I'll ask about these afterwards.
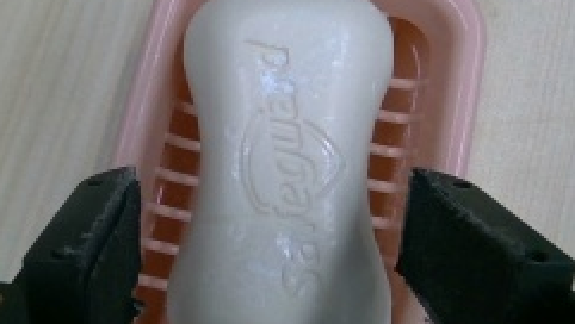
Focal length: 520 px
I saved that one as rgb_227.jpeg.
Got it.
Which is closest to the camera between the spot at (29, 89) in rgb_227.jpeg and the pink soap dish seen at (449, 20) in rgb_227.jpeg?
the pink soap dish seen at (449, 20) in rgb_227.jpeg
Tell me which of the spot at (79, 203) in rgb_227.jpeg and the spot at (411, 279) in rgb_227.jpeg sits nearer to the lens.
the spot at (79, 203) in rgb_227.jpeg
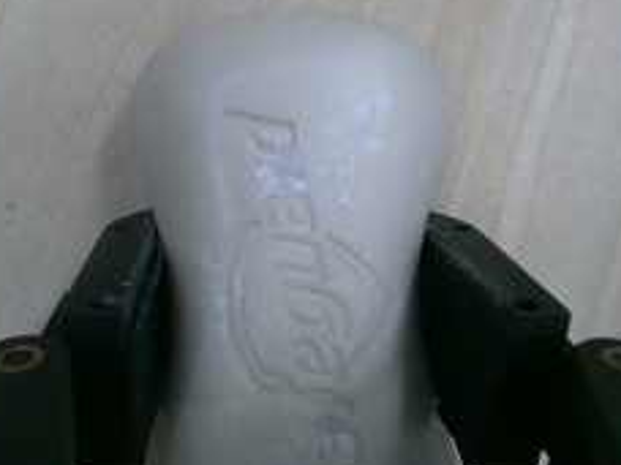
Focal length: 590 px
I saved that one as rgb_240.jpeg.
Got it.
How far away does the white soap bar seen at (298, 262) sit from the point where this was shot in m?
around 0.07 m
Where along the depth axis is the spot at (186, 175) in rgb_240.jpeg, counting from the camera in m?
around 0.08 m
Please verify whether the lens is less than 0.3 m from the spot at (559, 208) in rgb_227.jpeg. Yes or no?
yes
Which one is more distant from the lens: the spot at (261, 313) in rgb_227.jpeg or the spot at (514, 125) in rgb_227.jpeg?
the spot at (514, 125) in rgb_227.jpeg
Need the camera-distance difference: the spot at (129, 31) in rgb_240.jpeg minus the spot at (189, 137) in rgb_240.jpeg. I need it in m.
around 0.04 m
